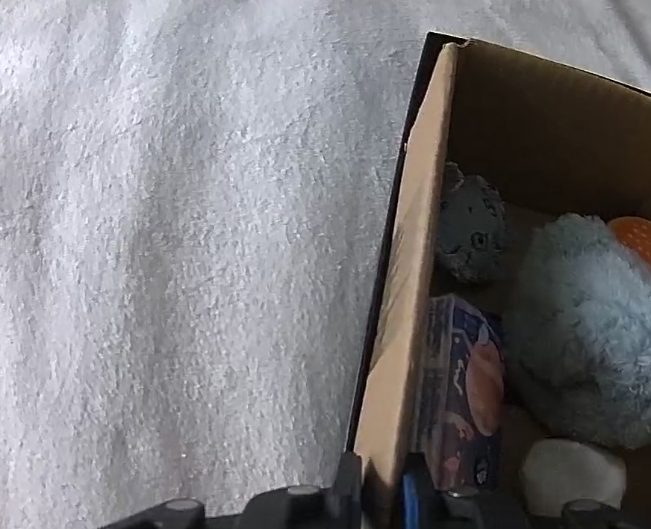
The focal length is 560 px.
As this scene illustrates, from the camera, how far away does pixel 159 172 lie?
277 mm

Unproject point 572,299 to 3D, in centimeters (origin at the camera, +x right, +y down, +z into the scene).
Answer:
(8.4, 1.1, 17.6)

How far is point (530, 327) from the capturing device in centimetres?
19.0

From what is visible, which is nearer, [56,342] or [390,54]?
[56,342]

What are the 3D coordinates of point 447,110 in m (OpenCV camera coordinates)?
(0.038, -0.050, 0.170)

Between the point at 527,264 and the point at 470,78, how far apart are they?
7.6cm

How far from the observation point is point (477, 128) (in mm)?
226

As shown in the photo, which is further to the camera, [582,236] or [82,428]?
[82,428]

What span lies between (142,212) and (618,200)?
23.1 centimetres

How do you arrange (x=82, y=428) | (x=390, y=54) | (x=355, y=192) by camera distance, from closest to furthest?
(x=82, y=428), (x=355, y=192), (x=390, y=54)

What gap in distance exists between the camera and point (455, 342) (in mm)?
176

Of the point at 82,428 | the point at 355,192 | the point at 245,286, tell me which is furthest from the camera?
the point at 355,192

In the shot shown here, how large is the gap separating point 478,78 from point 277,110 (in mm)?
128

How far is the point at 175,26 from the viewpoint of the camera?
1.110 ft

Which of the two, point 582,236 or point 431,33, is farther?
point 431,33

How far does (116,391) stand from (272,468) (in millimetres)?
74

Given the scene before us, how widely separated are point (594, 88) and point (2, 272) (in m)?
0.284

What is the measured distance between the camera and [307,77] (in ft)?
1.027

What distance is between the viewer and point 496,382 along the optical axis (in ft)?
0.590

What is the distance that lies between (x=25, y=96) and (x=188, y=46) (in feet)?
0.363

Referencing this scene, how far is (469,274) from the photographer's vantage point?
8.81 inches

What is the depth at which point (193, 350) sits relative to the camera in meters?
0.232

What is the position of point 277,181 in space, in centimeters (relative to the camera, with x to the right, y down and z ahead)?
(-2.4, -4.1, 27.5)
